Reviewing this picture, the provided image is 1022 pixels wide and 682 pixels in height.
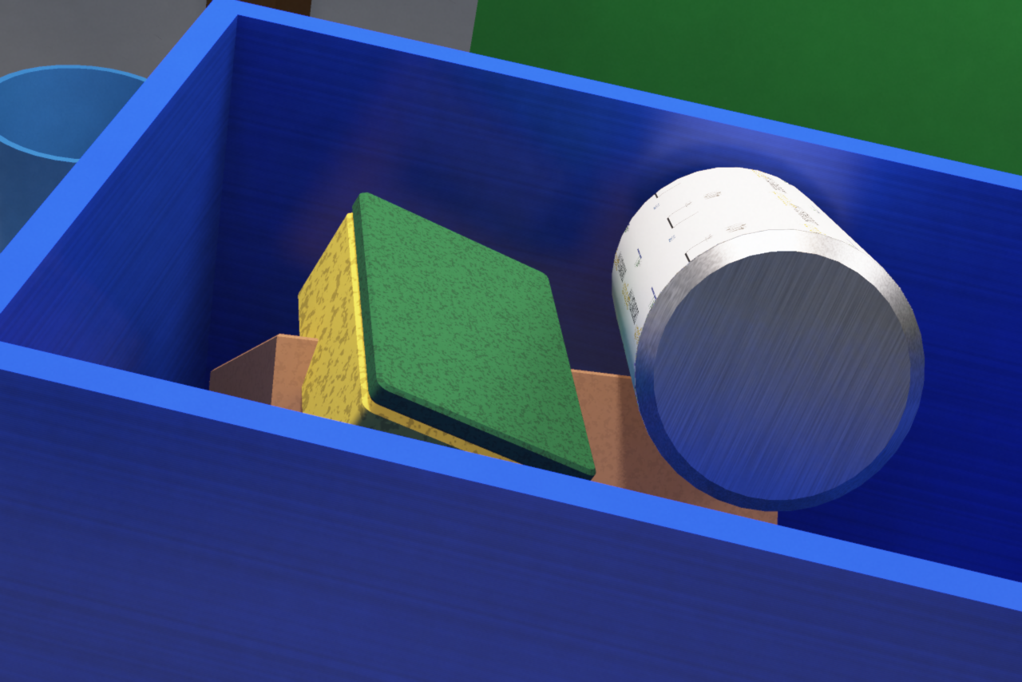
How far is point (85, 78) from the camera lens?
78.7 centimetres

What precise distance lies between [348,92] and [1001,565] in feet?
0.830

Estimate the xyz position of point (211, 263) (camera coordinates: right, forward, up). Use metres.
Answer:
(-0.093, 0.582, 0.024)

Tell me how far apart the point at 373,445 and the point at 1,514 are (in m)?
0.085

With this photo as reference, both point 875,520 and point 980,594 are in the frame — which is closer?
point 980,594

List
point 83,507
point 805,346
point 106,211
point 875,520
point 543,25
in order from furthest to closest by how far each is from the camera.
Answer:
point 543,25
point 875,520
point 106,211
point 805,346
point 83,507

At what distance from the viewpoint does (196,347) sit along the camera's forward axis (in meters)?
0.589

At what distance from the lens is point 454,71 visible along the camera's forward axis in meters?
0.540

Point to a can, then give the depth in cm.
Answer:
[762, 342], 42.3 cm

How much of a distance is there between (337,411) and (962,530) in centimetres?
23.6

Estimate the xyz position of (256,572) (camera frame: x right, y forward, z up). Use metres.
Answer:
(-0.054, 0.397, -0.049)

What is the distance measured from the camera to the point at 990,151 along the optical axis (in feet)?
3.208

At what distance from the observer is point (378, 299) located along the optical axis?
18.21 inches

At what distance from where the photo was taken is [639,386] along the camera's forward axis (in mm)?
428

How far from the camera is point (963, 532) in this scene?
0.592 metres

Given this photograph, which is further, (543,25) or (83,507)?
(543,25)

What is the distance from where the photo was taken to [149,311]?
1.708 feet

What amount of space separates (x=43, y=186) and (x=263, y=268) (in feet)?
0.589
